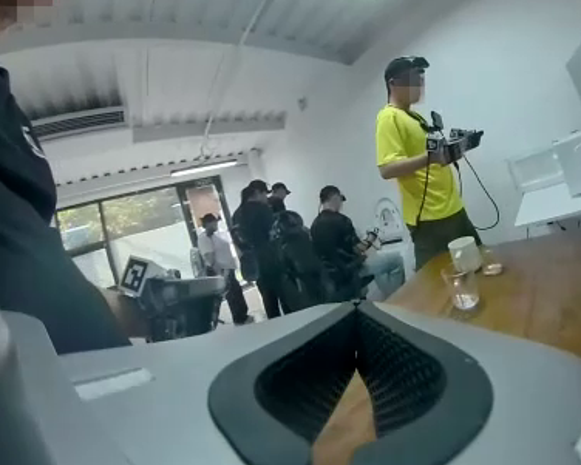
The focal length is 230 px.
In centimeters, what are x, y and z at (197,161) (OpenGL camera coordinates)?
(-191.5, 134.3, -460.7)

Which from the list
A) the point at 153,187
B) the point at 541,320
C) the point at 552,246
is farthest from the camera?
the point at 153,187

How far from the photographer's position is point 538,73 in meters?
0.775

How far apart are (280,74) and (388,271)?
2.551 m

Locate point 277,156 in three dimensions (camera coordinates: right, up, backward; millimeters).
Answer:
(-279, 1372, -4218)

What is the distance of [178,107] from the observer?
8.888 feet

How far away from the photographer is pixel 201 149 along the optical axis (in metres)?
3.572

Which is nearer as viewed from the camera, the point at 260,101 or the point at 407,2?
the point at 407,2

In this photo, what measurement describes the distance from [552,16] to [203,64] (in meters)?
3.138

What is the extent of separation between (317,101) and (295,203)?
1.744m

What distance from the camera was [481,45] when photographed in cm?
103.7

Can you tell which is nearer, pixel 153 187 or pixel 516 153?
pixel 516 153

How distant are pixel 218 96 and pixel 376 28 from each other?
6.692 ft

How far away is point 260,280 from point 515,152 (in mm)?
2484

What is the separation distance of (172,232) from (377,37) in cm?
470.7

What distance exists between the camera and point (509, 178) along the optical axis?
126.9cm

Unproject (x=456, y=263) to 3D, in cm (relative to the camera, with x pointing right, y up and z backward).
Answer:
(48.6, -11.4, -59.1)

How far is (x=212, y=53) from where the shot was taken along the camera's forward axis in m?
1.921

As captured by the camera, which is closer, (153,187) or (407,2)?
(407,2)

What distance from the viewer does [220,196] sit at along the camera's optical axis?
502.1 centimetres

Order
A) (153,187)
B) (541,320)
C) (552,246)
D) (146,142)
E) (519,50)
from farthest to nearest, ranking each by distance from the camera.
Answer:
(153,187) → (146,142) → (519,50) → (552,246) → (541,320)

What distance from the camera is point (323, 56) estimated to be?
6.767ft

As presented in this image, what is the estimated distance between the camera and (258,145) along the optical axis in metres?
4.720
